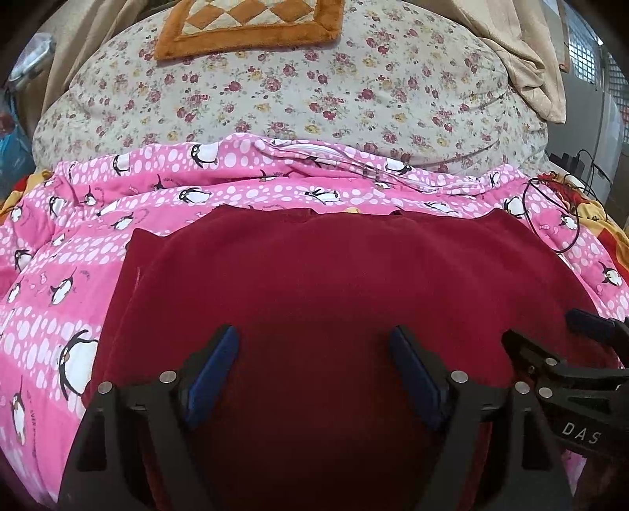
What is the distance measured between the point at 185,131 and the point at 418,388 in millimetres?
480

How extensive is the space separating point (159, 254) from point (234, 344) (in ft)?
0.27

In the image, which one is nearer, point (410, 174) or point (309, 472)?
point (309, 472)

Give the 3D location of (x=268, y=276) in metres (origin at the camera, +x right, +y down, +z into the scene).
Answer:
(-0.027, 0.008, 0.139)

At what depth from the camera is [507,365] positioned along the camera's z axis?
9.5 centimetres

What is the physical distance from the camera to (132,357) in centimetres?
8.8

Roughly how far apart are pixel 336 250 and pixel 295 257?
0.03m

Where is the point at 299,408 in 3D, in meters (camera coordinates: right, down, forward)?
(-0.006, 0.059, 0.087)

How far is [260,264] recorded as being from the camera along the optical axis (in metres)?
0.15

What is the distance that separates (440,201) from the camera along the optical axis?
14.13 inches

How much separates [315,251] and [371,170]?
0.27 meters

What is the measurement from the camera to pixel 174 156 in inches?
12.62

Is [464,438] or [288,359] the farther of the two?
[288,359]

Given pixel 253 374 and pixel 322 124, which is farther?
pixel 322 124

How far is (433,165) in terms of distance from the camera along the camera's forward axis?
384 mm

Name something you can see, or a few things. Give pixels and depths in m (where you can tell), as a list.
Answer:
- dark red fleece garment [314, 275]: 0.140 m
- floral duvet [295, 90]: 0.369 m
- pink penguin-print blanket [59, 275]
- orange patchwork cushion [247, 23]

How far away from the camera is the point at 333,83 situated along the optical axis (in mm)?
374

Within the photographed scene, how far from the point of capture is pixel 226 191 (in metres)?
0.34
